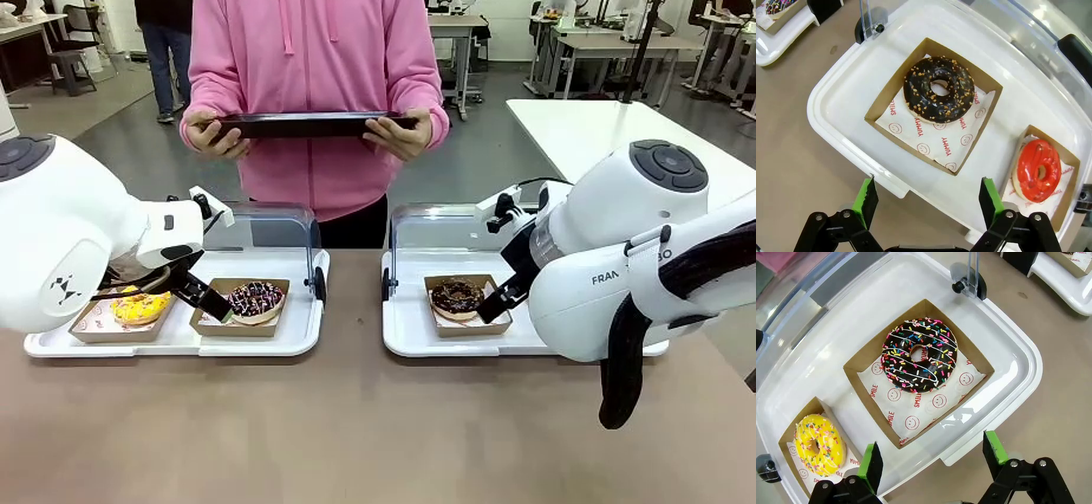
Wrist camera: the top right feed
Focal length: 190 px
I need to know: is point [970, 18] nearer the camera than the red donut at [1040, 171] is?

no

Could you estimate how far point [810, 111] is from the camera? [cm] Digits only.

21.4

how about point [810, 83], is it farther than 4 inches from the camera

yes

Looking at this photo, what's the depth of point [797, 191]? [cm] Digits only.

22.0

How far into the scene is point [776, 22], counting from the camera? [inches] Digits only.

8.9

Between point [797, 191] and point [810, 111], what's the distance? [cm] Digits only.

11.8

